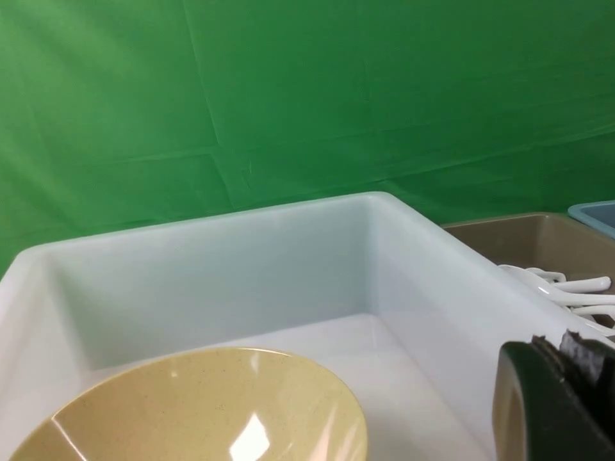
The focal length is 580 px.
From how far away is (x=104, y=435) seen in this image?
0.430 meters

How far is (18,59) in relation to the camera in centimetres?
60.3

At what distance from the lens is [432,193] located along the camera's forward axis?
722mm

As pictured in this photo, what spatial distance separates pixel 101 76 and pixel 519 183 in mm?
511

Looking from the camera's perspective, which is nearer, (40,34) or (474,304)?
(474,304)

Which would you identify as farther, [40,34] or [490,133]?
[490,133]

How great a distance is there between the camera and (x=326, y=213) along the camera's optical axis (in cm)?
67.0

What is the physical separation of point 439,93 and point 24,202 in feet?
1.589

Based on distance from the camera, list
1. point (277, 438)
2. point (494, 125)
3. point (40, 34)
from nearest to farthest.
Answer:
1. point (277, 438)
2. point (40, 34)
3. point (494, 125)

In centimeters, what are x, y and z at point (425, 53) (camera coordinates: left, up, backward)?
(-13.5, 20.3, -66.2)

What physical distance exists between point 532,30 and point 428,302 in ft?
1.175

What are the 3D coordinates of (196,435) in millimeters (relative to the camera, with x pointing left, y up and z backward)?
(86, -161, -457)

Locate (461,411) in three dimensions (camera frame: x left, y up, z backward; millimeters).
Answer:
(-139, -163, -515)

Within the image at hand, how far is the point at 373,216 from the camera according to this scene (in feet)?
2.188

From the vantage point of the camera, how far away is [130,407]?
1.476ft

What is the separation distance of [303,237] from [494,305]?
0.287m

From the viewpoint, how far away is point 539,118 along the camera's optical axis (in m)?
0.711

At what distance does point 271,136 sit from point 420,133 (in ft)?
0.587

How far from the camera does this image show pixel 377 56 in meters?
0.655

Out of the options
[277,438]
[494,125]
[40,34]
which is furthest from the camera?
[494,125]

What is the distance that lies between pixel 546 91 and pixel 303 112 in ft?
0.981

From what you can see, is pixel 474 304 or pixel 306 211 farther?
pixel 306 211

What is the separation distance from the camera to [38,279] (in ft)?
1.964
